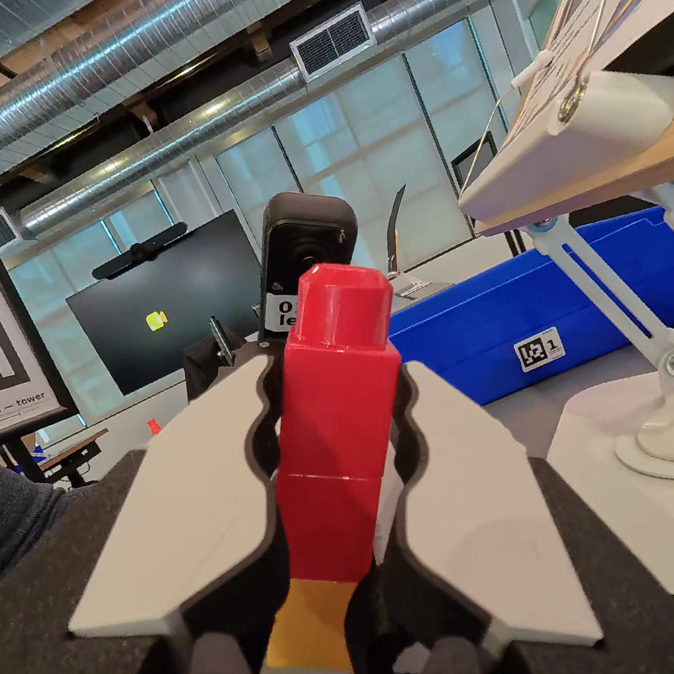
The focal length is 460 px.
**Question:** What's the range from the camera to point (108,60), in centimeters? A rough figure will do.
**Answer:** Point (108,60) sits about 320 cm away.

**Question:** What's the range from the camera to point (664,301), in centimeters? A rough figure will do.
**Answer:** Point (664,301) sits about 42 cm away.

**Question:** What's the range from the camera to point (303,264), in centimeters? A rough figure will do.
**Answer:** Point (303,264) sits about 24 cm away.

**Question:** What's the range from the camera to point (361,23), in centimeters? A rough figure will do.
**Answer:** Point (361,23) sits about 437 cm away.

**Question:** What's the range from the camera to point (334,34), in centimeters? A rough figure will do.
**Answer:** Point (334,34) sits about 440 cm away.

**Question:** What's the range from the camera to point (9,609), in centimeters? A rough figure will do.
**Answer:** Point (9,609) sits about 6 cm away.

